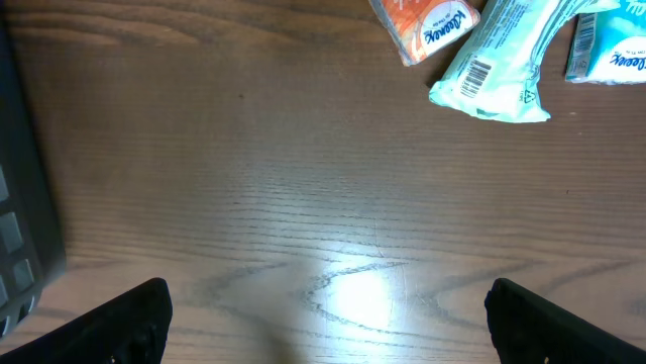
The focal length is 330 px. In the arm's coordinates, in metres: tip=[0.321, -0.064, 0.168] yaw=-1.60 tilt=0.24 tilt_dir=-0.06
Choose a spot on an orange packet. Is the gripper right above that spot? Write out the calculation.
Orange packet: at (425, 23)
Spot straight below the gripper: (323, 177)
Gap right in the picture: about 0.064 m
Gap up in the picture: about 0.109 m
Picture right, in the arm's axes = (cos(yaw), sin(yaw)) = (cos(-1.60), sin(-1.60)) = (-0.029, -1.000)
Picture up, in the arm's axes = (-sin(yaw), cos(yaw)) = (1.000, -0.029)
Move = gap right * picture right + gap up * picture up = 0.064 * (-0.029, -1.000) + 0.109 * (1.000, -0.029) = (0.107, -0.067) m
Goal = tip + move = (0.321, -0.064) + (0.107, -0.067) = (0.428, -0.131) m
Distance to move = sqrt(0.107^2 + (-0.067)^2) = 0.126 m
Lined up (within 0.02 m)? 0.126 >= 0.02, so no
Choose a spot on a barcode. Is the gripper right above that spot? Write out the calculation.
Barcode: at (478, 69)
Spot straight below the gripper: (323, 177)
Gap right in the picture: about 0.103 m
Gap up in the picture: about 0.082 m
Picture right, in the arm's axes = (cos(yaw), sin(yaw)) = (cos(-1.60), sin(-1.60)) = (-0.029, -1.000)
Picture up, in the arm's axes = (-sin(yaw), cos(yaw)) = (1.000, -0.029)
Move = gap right * picture right + gap up * picture up = 0.103 * (-0.029, -1.000) + 0.082 * (1.000, -0.029) = (0.079, -0.105) m
Goal = tip + move = (0.321, -0.064) + (0.079, -0.105) = (0.400, -0.169) m
Distance to move = sqrt(0.079^2 + (-0.105)^2) = 0.131 m
Lined up (within 0.02 m)? 0.131 >= 0.02, so no
